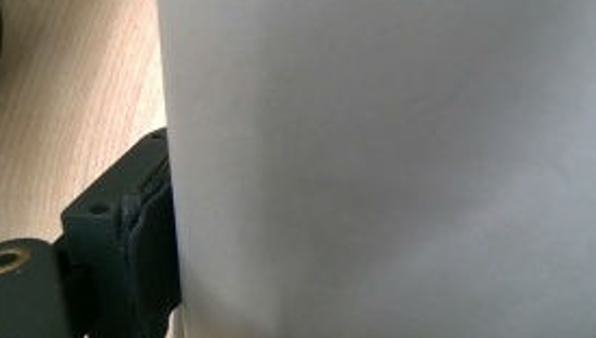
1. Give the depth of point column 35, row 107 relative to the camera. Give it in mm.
180 millimeters
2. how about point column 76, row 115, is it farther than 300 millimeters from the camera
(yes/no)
no
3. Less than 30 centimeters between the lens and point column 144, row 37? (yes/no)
yes
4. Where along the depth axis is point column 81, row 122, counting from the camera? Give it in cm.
18.0 centimeters
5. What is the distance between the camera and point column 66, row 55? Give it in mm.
184 millimeters
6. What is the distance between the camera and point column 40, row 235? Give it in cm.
17.3 centimeters
